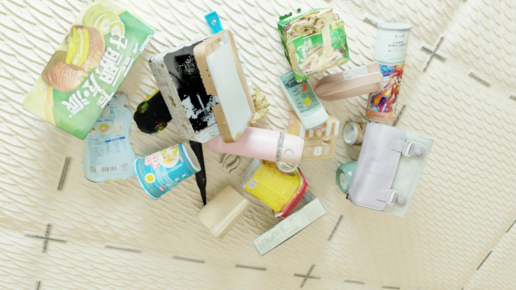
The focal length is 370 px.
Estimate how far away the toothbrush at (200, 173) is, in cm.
85.7
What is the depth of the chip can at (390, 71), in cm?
84.0
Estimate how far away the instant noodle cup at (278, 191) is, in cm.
87.0
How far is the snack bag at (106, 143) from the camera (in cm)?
74.5
